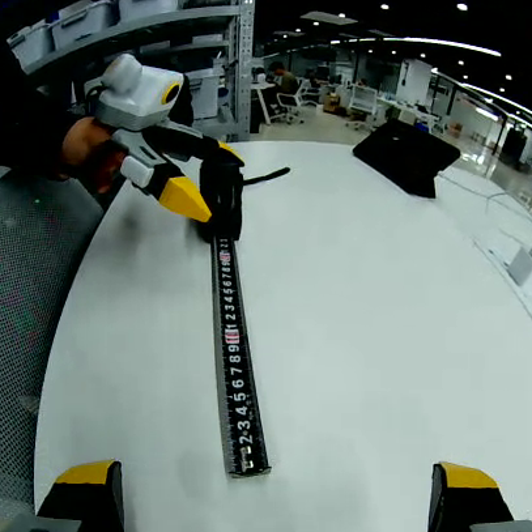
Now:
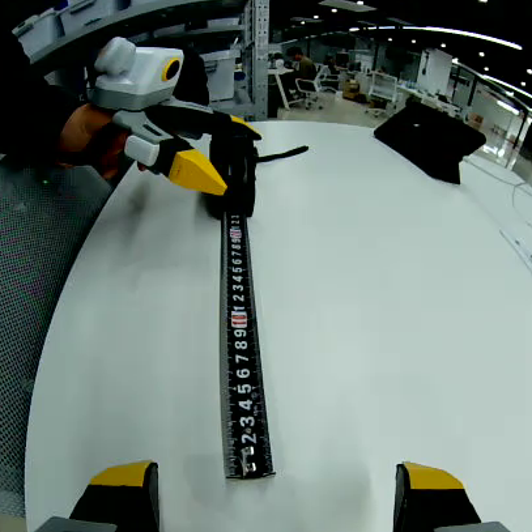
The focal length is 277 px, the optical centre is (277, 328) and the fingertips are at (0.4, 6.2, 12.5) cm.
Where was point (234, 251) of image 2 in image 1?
[224, 273]
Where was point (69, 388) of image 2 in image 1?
[75, 404]
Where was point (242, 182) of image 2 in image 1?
[229, 208]
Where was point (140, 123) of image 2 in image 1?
[137, 144]
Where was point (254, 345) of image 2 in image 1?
[246, 359]
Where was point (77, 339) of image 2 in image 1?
[78, 357]
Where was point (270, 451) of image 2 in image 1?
[265, 450]
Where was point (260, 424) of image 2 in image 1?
[255, 426]
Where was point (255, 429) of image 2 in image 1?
[251, 431]
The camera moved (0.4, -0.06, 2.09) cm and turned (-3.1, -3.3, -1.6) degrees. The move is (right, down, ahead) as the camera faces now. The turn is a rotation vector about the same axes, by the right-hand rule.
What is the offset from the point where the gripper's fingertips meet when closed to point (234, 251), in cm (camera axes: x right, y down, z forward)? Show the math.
In image 1: (224, 273)
Lens distortion: small
Without the rotation = (224, 273) rotated by (3.1, 3.3, 1.6) degrees = (242, 257)
Parallax in x = 242 − 234 = 8 px, too small to triangulate
Depth by eye ≈ 22.5 cm
Right of the camera ≈ -3.6 cm
Down from the camera ≈ -6.5 cm
Offset = (right, down, depth) − fingertips = (-3.6, -6.5, 22.5) − (0.4, 6.2, 12.5) = (-4.0, -12.7, 10.0) cm
Between the fingers? no
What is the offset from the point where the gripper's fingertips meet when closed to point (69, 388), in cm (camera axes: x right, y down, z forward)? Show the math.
In image 1: (75, 404)
Lens distortion: large, but it has little effect on this depth
Without the rotation = (75, 404) rotated by (3.1, 3.3, 1.6) degrees = (99, 380)
Parallax in x = 99 − 69 = 30 px
Pixels from centre = 99 − 277 = -178 px
Depth = (focal length × move right − pixels from centre × move ahead) / parallax = (277 × 0.4 − (-178) × 2.09) / 30 = (110.8 − (-372.02)) / 30 = 482.82 / 30 = 16.1 cm
Right of the camera ≈ -15.5 cm
Down from the camera ≈ 4.5 cm
Offset = (right, down, depth) − fingertips = (-15.5, 4.5, 16.1) − (0.4, 6.2, 12.5) = (-15.9, -1.7, 3.6) cm
Between the fingers? no
